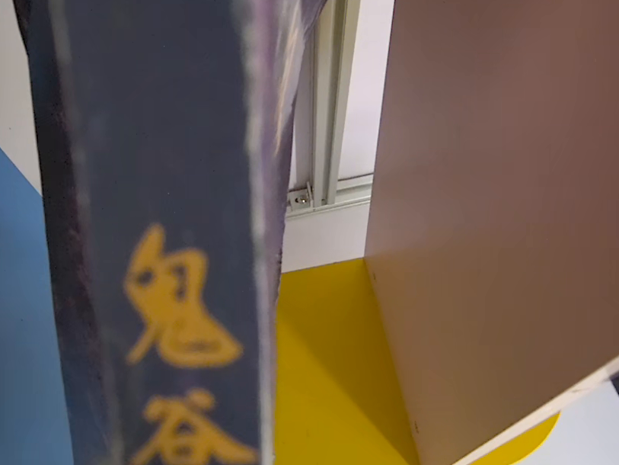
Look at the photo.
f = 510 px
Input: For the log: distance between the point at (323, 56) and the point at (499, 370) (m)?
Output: 0.271
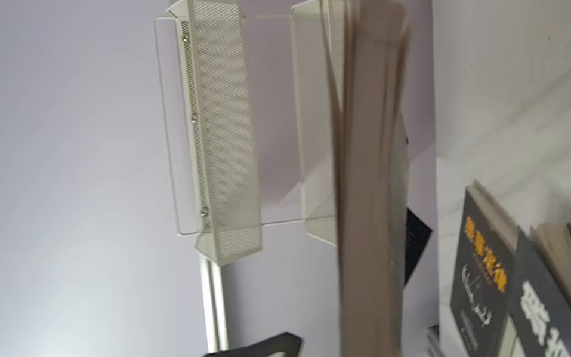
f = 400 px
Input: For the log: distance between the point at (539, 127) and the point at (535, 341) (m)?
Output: 0.201
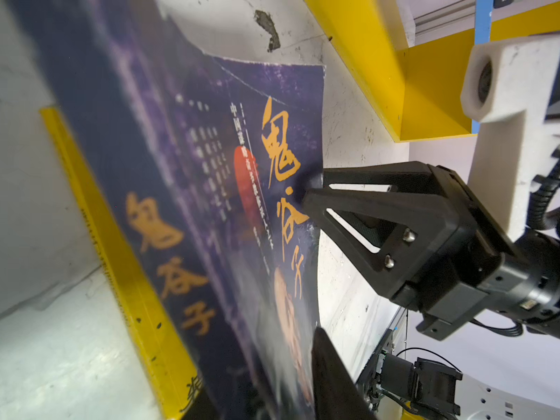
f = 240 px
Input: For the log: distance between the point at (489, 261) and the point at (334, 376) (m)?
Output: 0.097
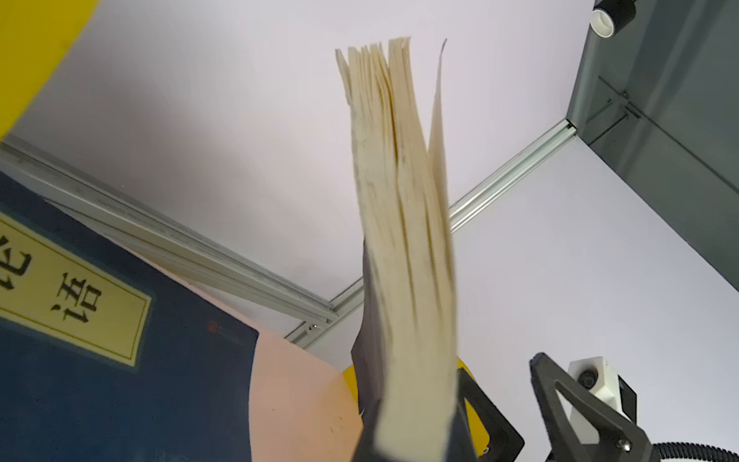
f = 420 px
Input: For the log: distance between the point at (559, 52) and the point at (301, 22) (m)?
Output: 0.396
